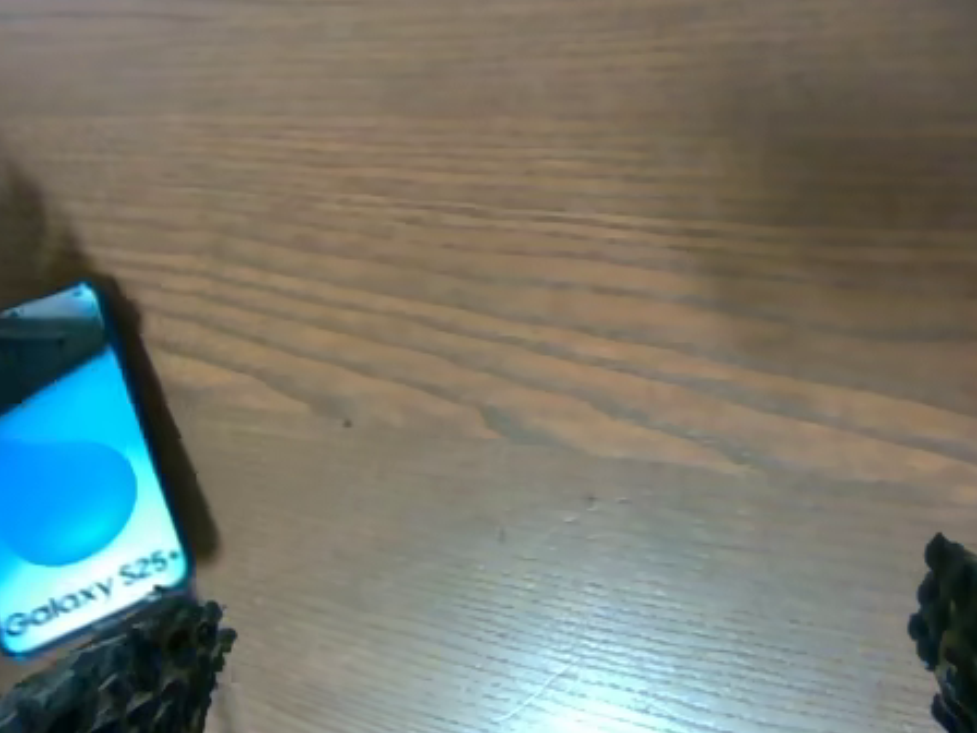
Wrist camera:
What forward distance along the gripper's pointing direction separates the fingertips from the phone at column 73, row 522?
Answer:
17.2 centimetres
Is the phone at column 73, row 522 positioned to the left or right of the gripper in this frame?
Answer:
Left
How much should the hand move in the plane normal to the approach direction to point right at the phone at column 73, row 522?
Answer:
Left 19.9 centimetres, down 11.0 centimetres
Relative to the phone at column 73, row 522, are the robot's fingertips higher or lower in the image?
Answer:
Lower
